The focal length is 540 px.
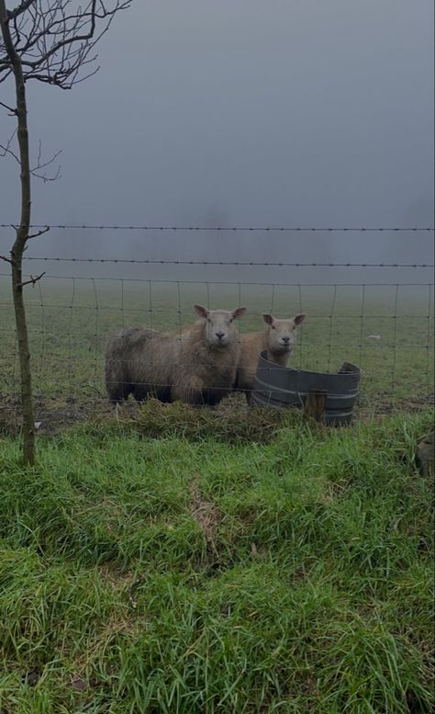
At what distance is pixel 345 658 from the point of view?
9.39 ft

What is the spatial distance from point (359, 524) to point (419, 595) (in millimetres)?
597

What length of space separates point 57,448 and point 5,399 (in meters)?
2.23

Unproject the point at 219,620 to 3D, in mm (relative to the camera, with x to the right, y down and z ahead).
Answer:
(13, 1467, 3016)

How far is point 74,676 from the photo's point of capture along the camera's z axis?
2822mm

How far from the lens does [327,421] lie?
557 centimetres

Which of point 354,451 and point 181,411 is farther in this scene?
point 181,411

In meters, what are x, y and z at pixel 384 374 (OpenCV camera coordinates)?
(3.20, 0.33, 10.35)

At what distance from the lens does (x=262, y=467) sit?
14.7 ft

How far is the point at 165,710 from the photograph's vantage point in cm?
261

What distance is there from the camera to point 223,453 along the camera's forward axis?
15.9ft

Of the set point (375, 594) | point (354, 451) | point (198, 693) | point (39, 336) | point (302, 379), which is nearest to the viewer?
point (198, 693)

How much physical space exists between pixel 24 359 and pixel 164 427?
1.84 metres

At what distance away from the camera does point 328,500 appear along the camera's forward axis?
13.0ft

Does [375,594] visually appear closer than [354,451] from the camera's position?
Yes

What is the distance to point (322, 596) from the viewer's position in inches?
125

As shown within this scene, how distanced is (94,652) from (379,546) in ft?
6.26

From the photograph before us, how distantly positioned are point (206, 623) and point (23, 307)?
2.59 metres

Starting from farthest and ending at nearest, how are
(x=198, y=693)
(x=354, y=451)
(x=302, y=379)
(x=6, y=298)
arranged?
(x=6, y=298) → (x=302, y=379) → (x=354, y=451) → (x=198, y=693)

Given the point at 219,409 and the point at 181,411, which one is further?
the point at 219,409

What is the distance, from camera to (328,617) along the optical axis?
313cm

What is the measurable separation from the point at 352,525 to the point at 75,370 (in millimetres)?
6366

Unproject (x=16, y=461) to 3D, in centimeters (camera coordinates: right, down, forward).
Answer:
(-160, 84, 433)
